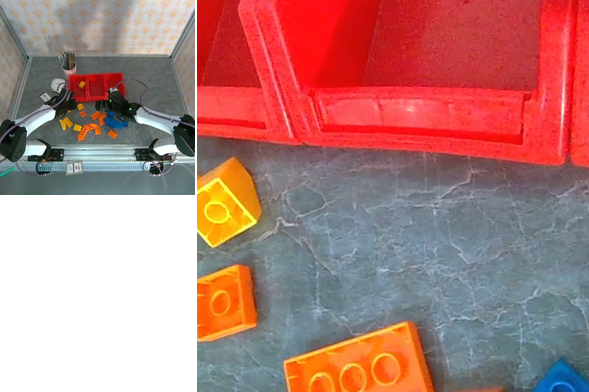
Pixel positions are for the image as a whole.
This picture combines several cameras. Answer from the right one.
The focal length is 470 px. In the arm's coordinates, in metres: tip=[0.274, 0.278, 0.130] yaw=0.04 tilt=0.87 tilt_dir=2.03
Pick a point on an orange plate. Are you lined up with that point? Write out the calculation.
Orange plate: at (355, 377)
Spot straight below the gripper: (500, 345)
Offset right in the picture: about -0.062 m
Offset up in the picture: about -0.014 m
Picture right, in the arm's axes = (cos(yaw), sin(yaw)) = (cos(0.04), sin(0.04)) = (0.999, 0.040)
Picture up, in the arm's axes = (-sin(yaw), cos(yaw)) = (-0.040, 0.999)
Move = offset right * picture right + offset up * picture up = -0.062 * (0.999, 0.040) + (-0.014) * (-0.040, 0.999) = (-0.061, -0.016) m
Goal = tip + move = (0.274, 0.278) + (-0.061, -0.016) = (0.213, 0.262) m
Length of the move = sqrt((-0.061)^2 + (-0.016)^2) = 0.063 m
Lined up (within 0.02 m)? 0.063 >= 0.02, so no
